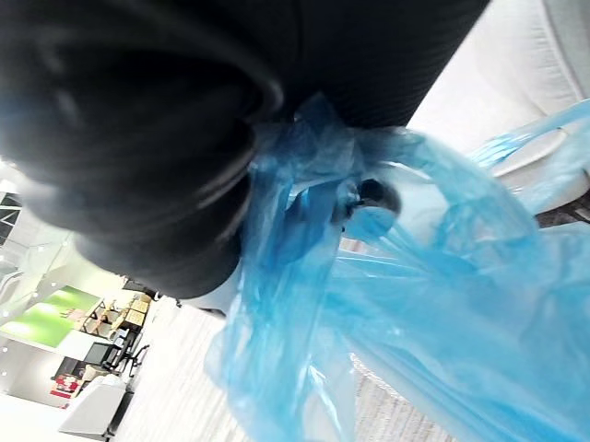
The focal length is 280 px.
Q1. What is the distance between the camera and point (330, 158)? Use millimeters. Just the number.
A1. 82

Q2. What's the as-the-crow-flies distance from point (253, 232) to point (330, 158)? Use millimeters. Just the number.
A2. 34

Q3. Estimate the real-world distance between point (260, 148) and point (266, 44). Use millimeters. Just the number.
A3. 31

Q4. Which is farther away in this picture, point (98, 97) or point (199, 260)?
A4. point (199, 260)

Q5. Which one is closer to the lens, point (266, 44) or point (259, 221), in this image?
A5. point (266, 44)

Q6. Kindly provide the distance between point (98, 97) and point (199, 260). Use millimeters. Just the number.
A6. 41

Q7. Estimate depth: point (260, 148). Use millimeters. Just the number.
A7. 78

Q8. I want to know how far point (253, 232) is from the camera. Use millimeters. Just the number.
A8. 92

